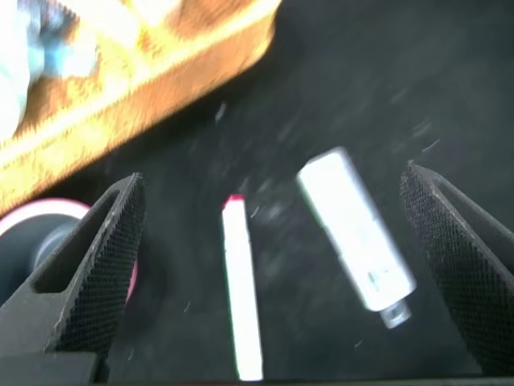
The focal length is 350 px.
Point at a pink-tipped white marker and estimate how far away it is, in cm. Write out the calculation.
Pixel: (238, 250)
Edges: (228, 289), (254, 286)
Size in the image = √((254 − 228)² + (289 − 286)²) = 26 px
True size ≈ 1.9 cm
Depth = focal length × true size ÷ size in the image = 350 × 1.9 ÷ 26 = 25.6 cm
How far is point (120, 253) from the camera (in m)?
0.097
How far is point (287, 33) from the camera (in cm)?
31.9
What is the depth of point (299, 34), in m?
0.320
